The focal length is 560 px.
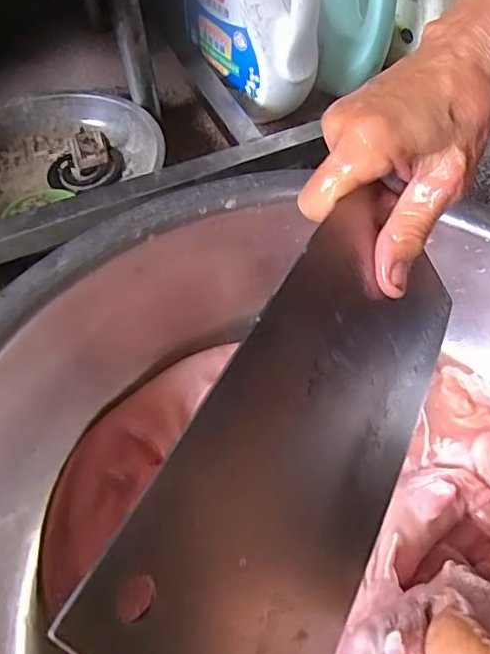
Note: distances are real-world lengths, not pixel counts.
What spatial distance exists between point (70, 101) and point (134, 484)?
39.8cm

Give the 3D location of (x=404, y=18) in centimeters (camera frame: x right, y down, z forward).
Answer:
(18.1, -35.1, 56.3)

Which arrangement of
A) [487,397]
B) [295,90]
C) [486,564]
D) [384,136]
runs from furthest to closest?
[295,90] → [487,397] → [486,564] → [384,136]

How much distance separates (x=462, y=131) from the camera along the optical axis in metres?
0.230

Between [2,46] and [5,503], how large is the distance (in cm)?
52.1

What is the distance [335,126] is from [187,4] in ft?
1.394

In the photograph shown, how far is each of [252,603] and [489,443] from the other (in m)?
0.193

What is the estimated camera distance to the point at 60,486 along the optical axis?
0.387 metres

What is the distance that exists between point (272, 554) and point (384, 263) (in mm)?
148

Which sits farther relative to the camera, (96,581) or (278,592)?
(96,581)

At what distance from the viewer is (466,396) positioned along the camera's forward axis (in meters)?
0.406

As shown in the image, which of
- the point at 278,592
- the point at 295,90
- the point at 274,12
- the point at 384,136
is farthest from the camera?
the point at 295,90

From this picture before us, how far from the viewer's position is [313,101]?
596 mm

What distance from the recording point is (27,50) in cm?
65.0

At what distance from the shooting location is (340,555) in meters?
0.270

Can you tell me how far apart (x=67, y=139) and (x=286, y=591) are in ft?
1.568

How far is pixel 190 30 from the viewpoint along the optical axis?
0.574m

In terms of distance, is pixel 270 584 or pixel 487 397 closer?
pixel 270 584

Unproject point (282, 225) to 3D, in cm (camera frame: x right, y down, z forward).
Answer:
(2.7, -7.4, 39.2)

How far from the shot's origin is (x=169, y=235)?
37.3cm

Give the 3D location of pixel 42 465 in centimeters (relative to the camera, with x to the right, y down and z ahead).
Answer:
(-12.0, 7.9, 38.5)

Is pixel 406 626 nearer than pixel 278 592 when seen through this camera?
Yes

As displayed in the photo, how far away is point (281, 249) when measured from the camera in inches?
15.92
